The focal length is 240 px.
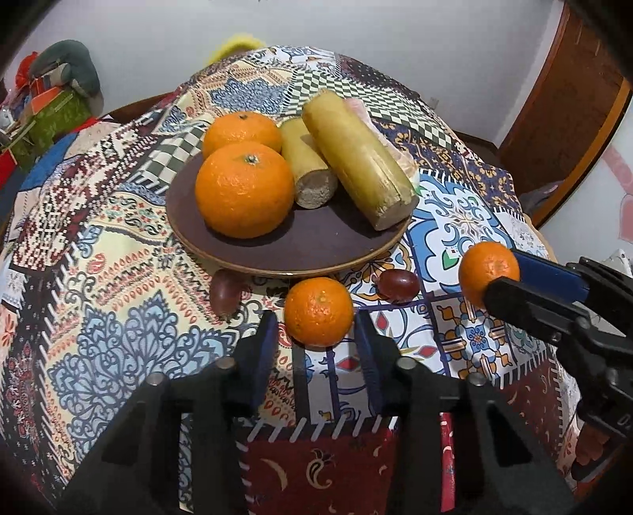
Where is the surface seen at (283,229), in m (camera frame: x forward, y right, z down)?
(0.162, -0.023, -0.017)

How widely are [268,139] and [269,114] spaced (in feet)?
0.524

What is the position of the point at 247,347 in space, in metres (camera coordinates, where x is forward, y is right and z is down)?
(0.087, -0.027, 0.036)

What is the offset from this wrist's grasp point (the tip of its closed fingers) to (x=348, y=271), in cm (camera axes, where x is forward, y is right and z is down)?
(2.4, 2.0, -2.4)

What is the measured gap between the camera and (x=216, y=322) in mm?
125

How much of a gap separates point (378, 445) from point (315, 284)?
0.299 feet

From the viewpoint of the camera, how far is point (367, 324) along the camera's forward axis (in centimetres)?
10.6

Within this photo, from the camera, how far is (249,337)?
9.3 centimetres

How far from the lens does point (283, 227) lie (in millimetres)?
164

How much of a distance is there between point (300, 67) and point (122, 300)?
0.479 meters

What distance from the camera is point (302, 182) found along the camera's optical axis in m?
0.160

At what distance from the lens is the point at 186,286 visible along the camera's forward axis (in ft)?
0.431

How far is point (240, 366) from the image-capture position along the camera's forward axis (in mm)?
77

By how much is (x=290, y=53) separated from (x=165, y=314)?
52.2cm

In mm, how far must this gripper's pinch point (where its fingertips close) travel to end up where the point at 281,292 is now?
27

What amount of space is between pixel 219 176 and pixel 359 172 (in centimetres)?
8.1

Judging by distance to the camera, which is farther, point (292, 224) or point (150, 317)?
point (292, 224)

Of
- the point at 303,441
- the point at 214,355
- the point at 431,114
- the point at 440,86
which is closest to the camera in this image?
the point at 303,441

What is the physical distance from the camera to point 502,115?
137.8 centimetres

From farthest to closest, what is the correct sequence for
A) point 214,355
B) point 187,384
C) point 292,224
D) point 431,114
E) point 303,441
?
point 431,114, point 292,224, point 214,355, point 303,441, point 187,384

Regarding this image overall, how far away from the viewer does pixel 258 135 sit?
16.4 cm

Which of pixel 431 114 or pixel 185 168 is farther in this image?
pixel 431 114

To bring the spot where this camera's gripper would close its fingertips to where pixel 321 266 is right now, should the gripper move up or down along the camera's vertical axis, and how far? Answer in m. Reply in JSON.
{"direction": "up", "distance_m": 0.029}

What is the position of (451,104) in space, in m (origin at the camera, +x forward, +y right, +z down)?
(1.336, 0.986, -1.113)

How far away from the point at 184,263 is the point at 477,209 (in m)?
0.261

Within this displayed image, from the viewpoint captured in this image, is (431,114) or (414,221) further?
(431,114)

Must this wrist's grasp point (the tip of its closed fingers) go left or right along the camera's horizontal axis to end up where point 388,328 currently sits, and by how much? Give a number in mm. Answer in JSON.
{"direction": "right", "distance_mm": 42}
